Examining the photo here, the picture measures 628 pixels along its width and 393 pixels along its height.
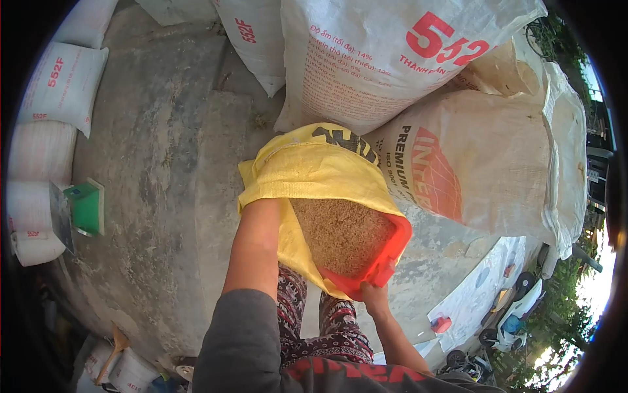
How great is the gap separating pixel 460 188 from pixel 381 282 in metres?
0.246

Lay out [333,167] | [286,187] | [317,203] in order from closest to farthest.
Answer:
[286,187]
[333,167]
[317,203]

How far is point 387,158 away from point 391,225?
0.204 m

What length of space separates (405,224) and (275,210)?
0.297 metres

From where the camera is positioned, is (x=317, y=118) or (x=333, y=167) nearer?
(x=333, y=167)

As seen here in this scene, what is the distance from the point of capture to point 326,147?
0.428 m

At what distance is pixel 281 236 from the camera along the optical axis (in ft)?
1.322

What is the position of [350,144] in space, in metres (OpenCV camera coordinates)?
(0.090, -0.143, 0.492)

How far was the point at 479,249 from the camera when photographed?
1499mm

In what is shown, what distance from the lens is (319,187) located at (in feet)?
1.109

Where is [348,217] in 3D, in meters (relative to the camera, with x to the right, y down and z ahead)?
(0.086, 0.042, 0.507)

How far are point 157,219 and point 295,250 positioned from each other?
898 mm

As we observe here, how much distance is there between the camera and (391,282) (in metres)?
1.283

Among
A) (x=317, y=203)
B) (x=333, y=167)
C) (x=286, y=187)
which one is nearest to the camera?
(x=286, y=187)

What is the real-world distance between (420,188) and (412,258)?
105.6 centimetres

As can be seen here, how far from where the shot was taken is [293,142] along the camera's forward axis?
43.7 cm

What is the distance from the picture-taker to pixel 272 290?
0.738 ft

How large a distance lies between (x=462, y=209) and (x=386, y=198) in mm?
174

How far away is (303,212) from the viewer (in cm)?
52.2

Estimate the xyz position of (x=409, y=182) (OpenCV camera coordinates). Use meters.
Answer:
(0.251, -0.049, 0.491)

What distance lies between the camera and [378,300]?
1.210ft

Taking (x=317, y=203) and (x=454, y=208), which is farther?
(x=317, y=203)
